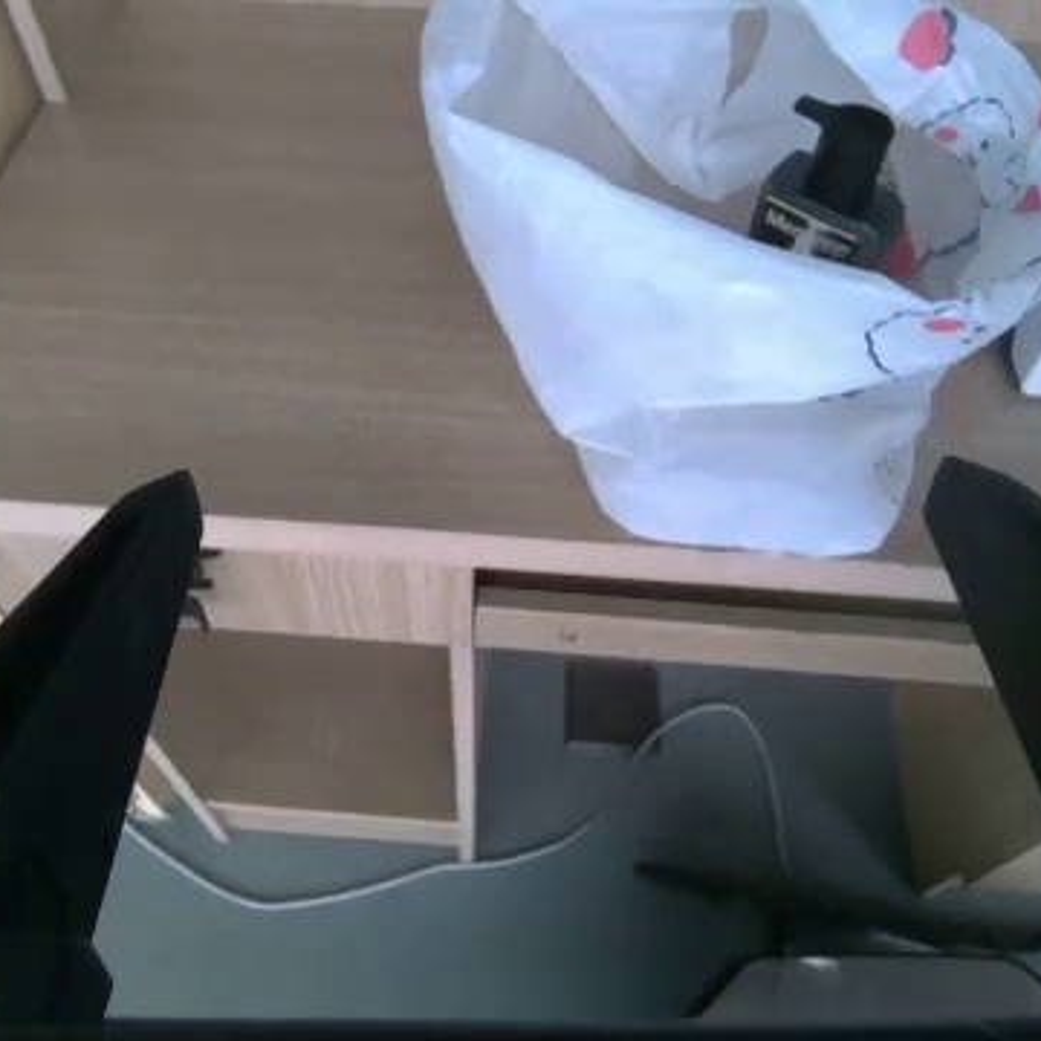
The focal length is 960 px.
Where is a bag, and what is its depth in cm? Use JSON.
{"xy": [733, 360], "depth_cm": 37.4}
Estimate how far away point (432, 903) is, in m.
1.049
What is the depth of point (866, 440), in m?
0.431
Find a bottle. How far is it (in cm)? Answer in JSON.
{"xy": [828, 215], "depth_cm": 44.3}
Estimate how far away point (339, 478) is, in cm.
47.4
